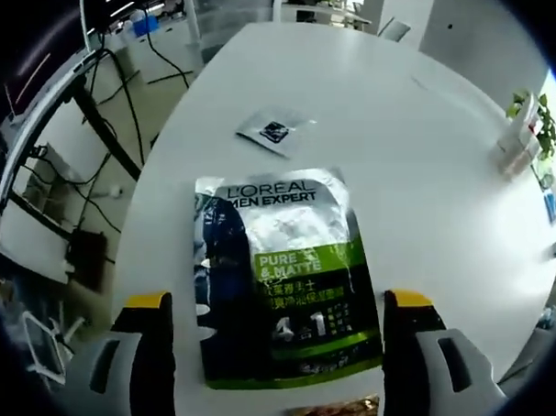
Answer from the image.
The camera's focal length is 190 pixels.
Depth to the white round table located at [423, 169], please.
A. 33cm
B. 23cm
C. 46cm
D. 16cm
D
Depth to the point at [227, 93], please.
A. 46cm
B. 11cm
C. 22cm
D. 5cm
C
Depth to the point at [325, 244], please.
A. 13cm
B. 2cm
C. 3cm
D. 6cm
A
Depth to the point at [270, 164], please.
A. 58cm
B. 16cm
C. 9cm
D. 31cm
B
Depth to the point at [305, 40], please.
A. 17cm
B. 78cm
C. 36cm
C
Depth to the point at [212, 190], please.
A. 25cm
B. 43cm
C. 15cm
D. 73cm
C
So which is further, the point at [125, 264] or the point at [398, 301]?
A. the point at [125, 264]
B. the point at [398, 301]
A
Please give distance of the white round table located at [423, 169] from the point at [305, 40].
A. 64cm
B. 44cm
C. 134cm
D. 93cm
B
